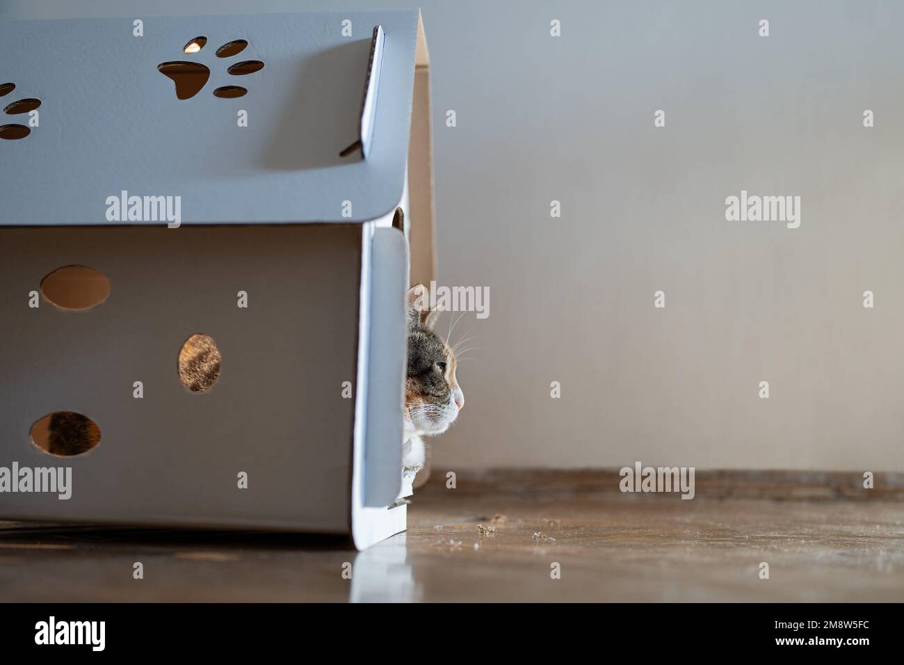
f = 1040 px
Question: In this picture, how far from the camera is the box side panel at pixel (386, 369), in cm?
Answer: 65 cm

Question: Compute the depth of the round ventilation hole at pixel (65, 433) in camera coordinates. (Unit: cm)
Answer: 76 cm

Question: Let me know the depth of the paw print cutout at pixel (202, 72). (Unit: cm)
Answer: 76 cm

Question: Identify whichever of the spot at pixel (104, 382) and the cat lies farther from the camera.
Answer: The cat

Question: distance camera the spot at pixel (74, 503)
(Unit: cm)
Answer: 67 cm

